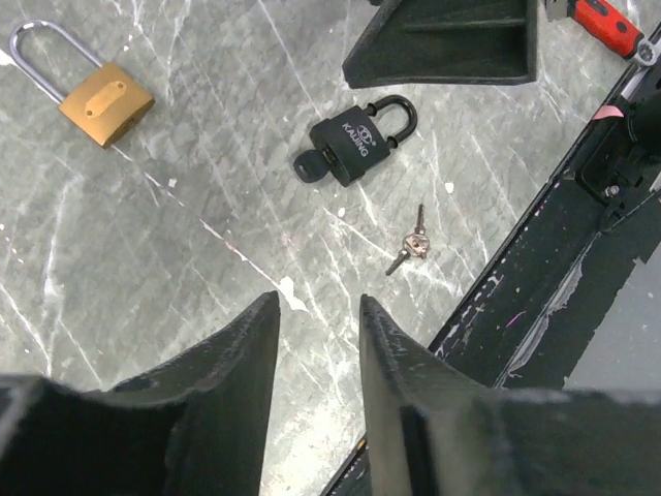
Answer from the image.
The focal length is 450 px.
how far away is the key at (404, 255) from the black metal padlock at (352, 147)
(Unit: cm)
10.4
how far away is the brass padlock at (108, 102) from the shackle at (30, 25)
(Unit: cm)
9.6
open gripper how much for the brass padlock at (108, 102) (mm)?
49
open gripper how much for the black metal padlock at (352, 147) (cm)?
5.2
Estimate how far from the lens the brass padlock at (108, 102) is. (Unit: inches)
13.7
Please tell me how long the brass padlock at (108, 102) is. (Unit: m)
0.124
